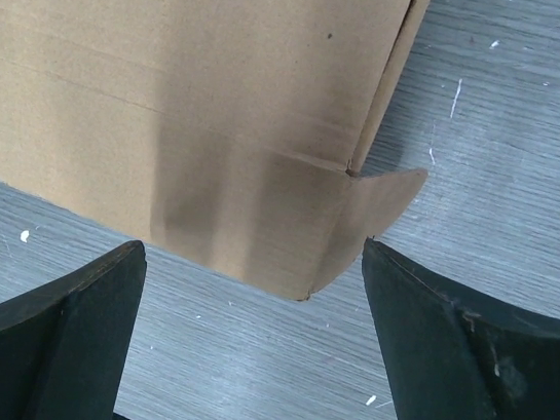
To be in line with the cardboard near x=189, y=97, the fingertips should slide 0.019 m to the left.
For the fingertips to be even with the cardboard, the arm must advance 0.027 m.
